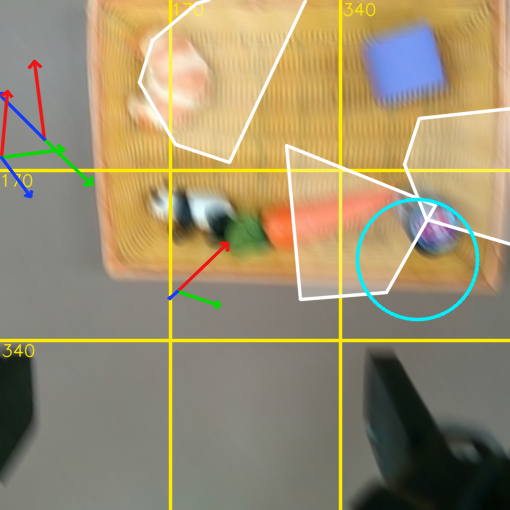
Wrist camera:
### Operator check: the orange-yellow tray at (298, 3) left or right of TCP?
right

